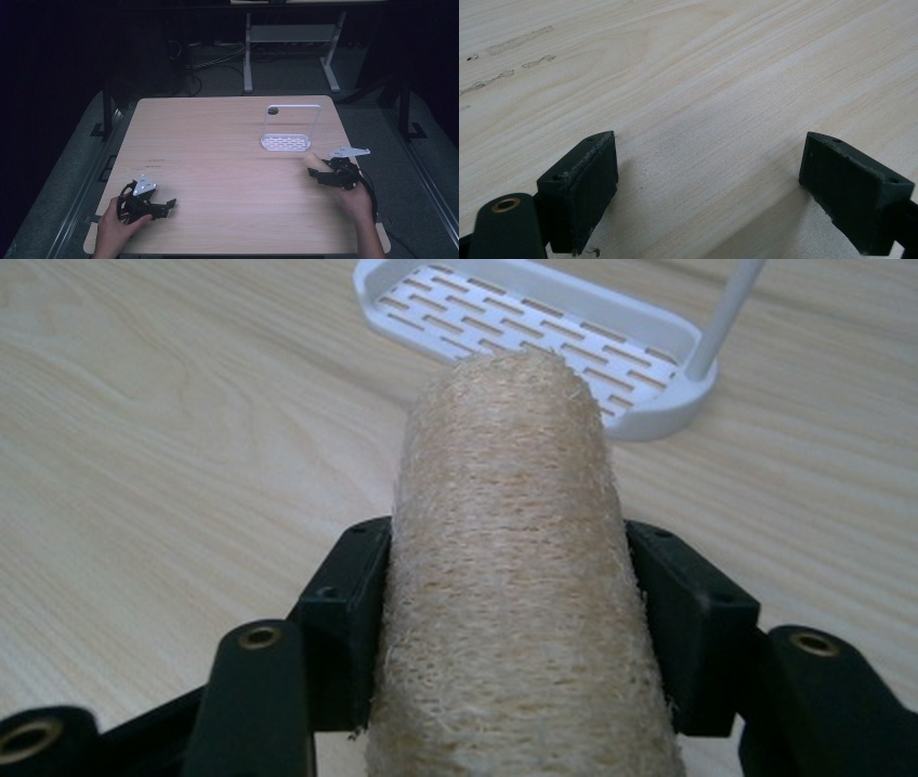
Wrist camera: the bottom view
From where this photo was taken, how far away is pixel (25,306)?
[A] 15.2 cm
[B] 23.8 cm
B
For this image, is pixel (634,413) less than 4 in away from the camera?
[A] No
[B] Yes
A
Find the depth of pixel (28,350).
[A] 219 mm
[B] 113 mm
A
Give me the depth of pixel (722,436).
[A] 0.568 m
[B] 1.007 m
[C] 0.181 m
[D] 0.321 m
C
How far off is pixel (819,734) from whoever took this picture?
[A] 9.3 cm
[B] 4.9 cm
B
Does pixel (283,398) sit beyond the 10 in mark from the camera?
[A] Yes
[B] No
B
